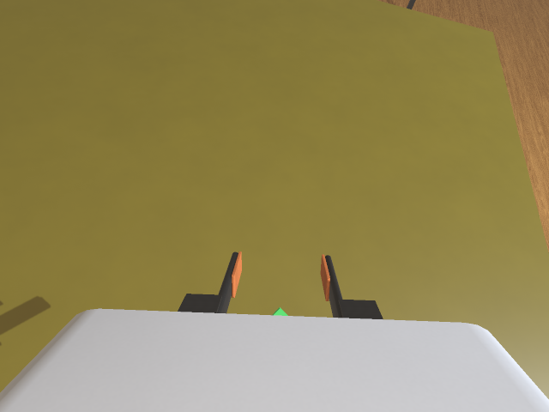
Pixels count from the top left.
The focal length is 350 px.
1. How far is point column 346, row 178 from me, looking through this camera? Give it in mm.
428 mm.
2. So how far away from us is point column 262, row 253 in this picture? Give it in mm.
353 mm.
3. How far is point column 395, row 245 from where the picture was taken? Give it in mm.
383 mm.
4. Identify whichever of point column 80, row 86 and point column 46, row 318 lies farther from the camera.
Point column 80, row 86.
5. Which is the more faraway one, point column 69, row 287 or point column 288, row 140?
Point column 288, row 140.
